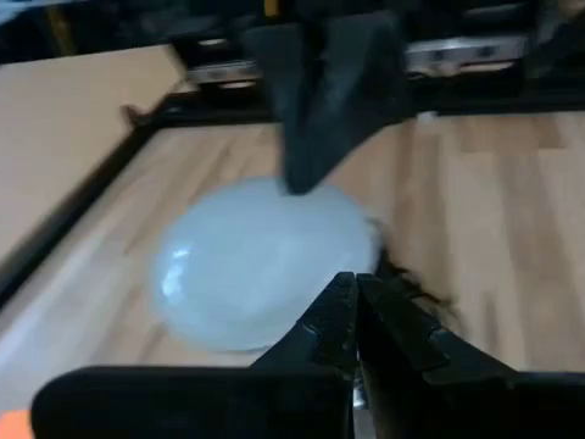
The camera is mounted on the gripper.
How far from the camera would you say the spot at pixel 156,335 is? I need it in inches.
Estimated at 14 inches.

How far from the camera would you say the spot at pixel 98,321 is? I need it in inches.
Estimated at 15 inches.

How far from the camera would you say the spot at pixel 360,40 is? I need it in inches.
Estimated at 6 inches.

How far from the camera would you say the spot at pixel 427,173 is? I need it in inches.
Estimated at 17 inches.

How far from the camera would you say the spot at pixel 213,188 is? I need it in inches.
Estimated at 19 inches.

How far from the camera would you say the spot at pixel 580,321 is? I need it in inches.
Estimated at 11 inches.

